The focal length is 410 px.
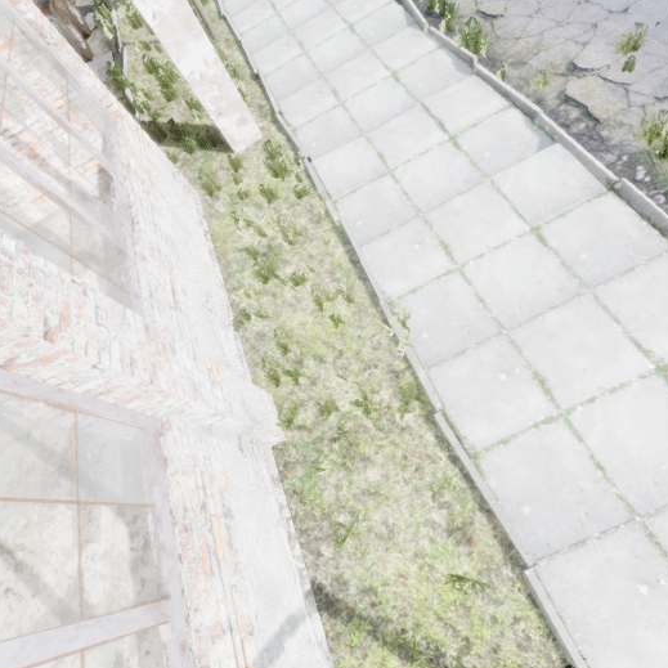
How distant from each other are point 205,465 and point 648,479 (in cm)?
387

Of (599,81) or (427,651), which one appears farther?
(599,81)

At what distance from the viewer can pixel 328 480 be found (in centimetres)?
464

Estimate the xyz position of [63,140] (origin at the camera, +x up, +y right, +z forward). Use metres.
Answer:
(2.67, -3.74, 5.44)

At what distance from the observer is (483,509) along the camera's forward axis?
411cm

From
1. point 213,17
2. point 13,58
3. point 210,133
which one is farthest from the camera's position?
point 213,17

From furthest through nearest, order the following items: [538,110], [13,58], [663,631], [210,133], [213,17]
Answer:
[213,17] > [210,133] > [538,110] > [13,58] > [663,631]

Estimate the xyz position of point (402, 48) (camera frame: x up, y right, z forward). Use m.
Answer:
(5.14, 1.22, 7.08)

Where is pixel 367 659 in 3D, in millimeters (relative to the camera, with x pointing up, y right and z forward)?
(-2930, 299, 3950)

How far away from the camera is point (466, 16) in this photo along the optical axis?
6.90 metres

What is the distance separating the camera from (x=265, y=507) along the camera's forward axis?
4.15 m

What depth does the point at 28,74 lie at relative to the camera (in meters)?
4.68

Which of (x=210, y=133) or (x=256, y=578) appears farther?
(x=210, y=133)

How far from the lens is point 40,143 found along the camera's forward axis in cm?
536

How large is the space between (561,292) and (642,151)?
2.19 m

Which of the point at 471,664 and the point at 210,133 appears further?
the point at 210,133

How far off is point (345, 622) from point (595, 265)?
178 inches

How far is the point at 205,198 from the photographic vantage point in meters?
7.12

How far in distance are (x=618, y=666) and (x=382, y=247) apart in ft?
15.1

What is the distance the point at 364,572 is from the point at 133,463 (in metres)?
2.50

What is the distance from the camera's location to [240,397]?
4266 mm

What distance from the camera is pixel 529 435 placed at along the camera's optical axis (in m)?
4.21

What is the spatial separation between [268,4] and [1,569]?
1136cm
